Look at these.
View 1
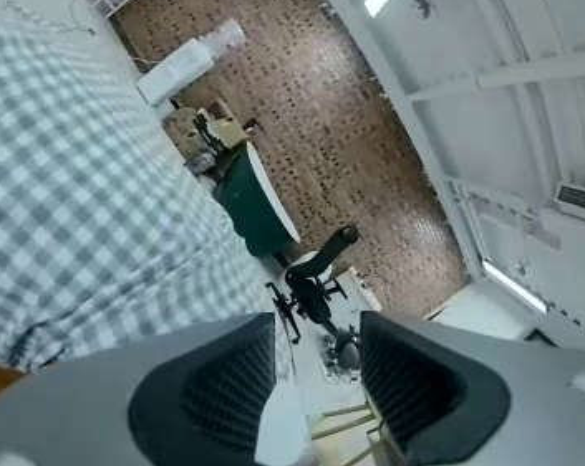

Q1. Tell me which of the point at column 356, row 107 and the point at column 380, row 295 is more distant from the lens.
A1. The point at column 380, row 295.

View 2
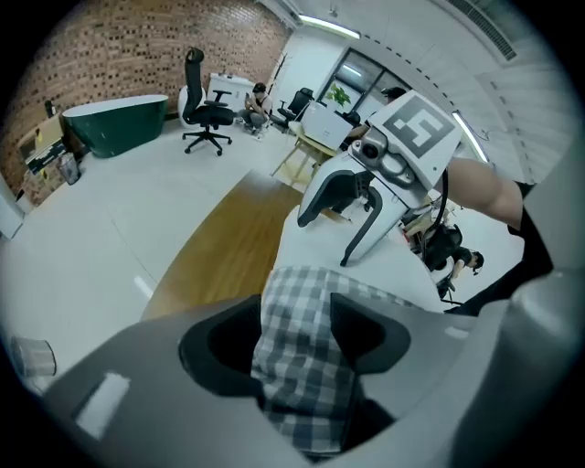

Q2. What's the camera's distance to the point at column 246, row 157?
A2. 1.72 meters.

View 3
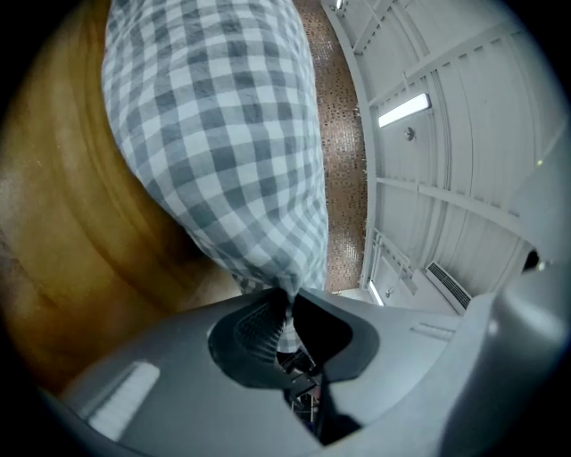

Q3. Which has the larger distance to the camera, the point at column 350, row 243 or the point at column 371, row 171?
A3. The point at column 350, row 243.

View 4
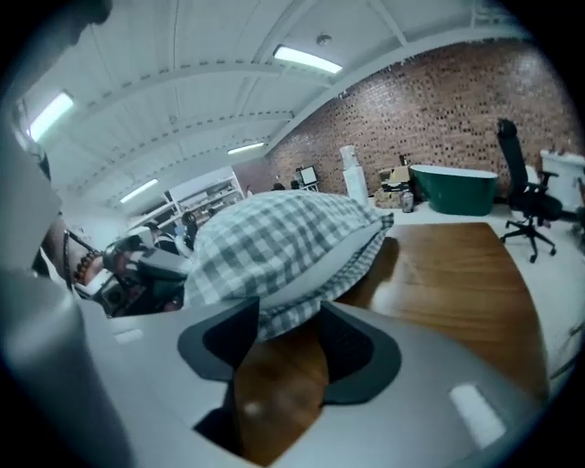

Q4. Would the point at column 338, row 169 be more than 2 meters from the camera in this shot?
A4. Yes.

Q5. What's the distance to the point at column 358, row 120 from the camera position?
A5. 2.13 meters.

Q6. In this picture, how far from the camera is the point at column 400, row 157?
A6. 1.85 meters.

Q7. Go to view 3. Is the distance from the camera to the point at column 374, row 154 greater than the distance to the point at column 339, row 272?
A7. No.

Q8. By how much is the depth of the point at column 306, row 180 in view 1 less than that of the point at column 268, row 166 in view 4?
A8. 1.99 meters.

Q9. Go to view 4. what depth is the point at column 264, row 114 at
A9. 2.87 meters.

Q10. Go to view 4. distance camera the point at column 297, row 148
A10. 3.68 meters.

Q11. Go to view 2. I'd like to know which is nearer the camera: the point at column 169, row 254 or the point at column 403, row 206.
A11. The point at column 403, row 206.

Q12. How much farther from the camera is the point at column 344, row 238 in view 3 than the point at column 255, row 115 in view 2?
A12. 1.33 meters.

